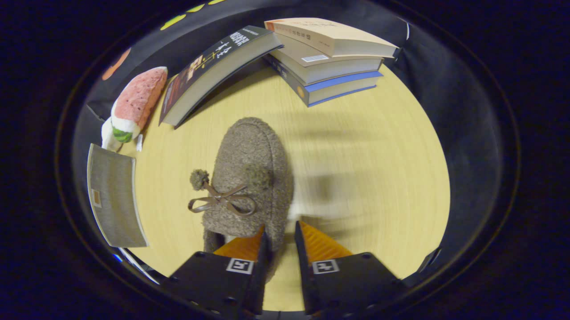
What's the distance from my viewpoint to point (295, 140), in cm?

19.4

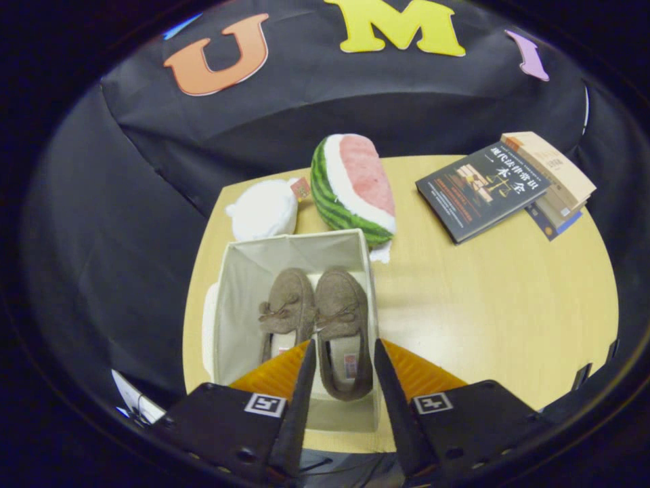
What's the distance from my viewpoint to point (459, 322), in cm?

28.8

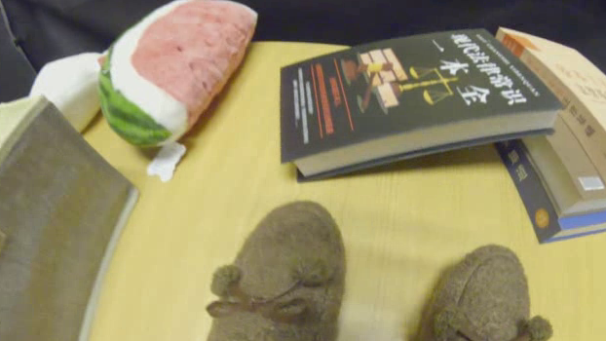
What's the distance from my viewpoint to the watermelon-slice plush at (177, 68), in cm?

29.2

